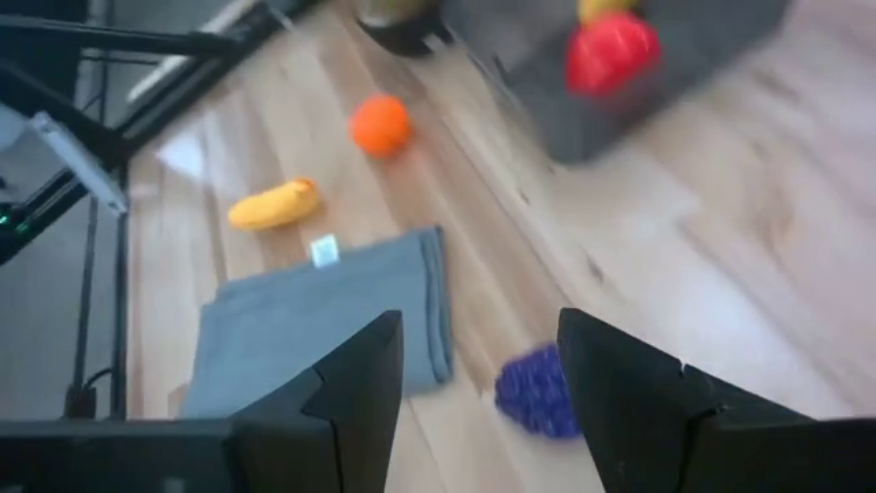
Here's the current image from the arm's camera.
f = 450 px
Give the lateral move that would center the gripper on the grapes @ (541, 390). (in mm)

right by 40

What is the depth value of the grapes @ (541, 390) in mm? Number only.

220

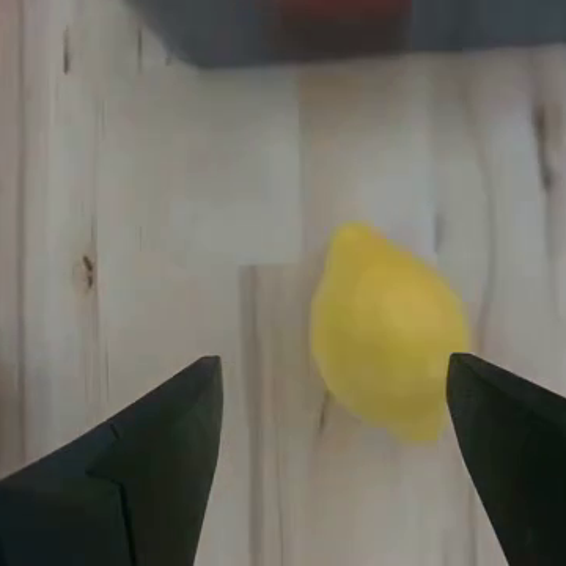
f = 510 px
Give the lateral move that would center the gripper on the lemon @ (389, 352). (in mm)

right by 15

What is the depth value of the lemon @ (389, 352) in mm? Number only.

130

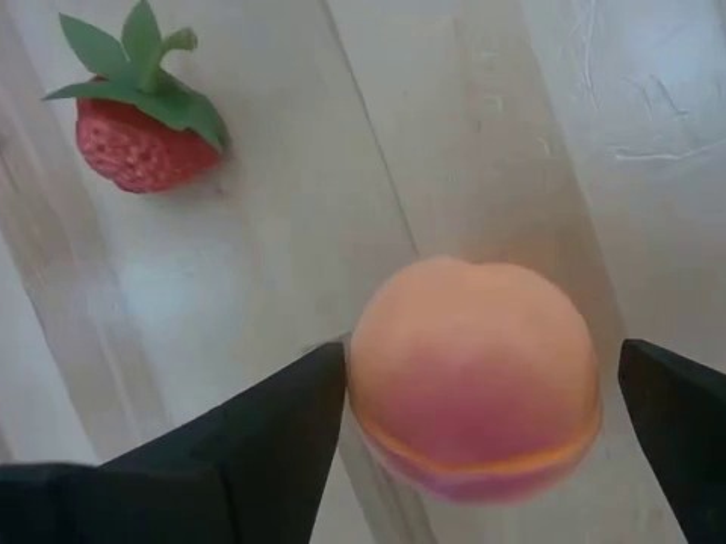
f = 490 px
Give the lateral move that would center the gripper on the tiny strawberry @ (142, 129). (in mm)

left by 79

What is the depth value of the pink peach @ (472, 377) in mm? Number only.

89

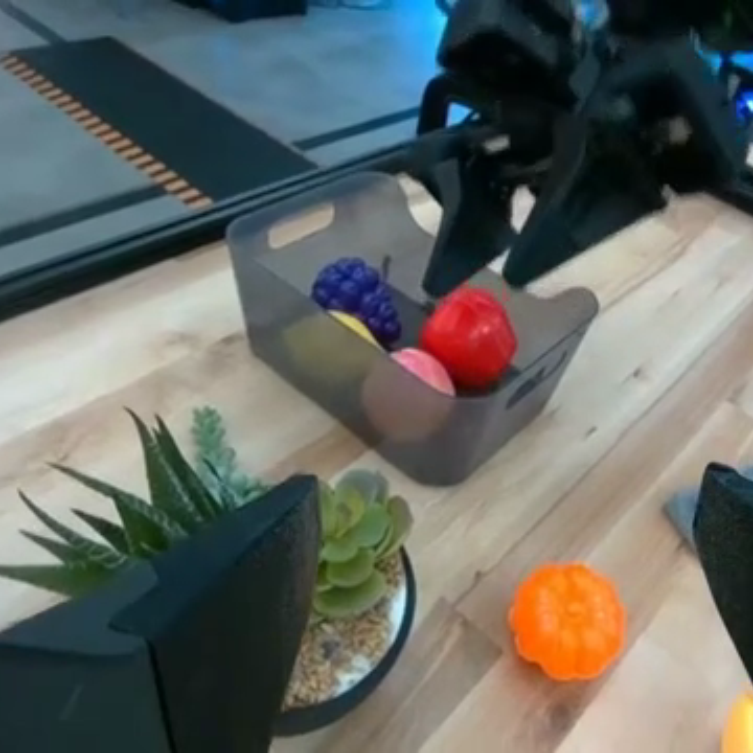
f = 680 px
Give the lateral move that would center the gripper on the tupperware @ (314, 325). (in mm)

left by 81

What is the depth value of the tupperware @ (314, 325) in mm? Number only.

372

